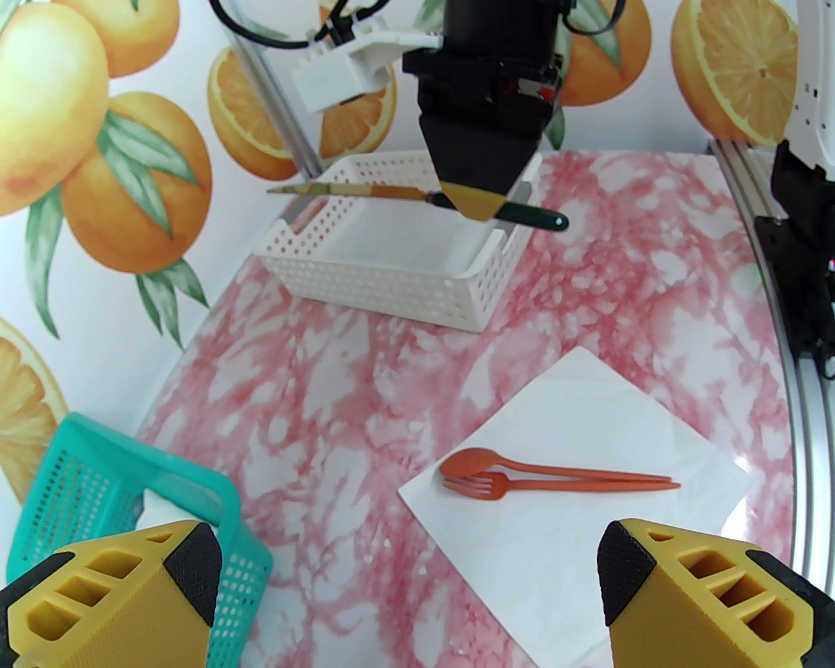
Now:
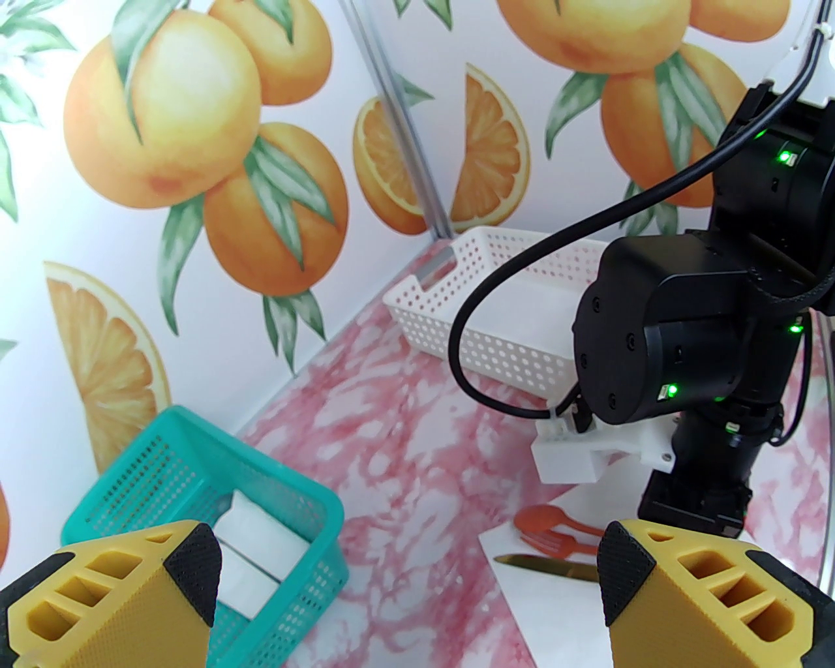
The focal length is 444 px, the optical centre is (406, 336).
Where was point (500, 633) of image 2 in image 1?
[446, 596]
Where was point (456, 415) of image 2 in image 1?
[349, 359]
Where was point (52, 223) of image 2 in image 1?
out of view
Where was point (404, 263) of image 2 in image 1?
[277, 210]
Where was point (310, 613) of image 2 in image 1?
[243, 611]
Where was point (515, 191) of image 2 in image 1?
[384, 116]
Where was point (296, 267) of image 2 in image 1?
[164, 237]
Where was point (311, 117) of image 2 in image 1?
[161, 80]
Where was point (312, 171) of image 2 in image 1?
[168, 135]
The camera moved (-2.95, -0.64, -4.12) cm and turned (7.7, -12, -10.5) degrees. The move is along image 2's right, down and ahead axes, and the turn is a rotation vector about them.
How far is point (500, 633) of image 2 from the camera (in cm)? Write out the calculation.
In image 1: (446, 596)
Lens distortion: too large to triangulate
Estimated depth ~ 27.6 cm
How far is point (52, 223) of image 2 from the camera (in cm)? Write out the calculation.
In image 1: out of view, so can't triangulate
Estimated depth ~ 37.2 cm
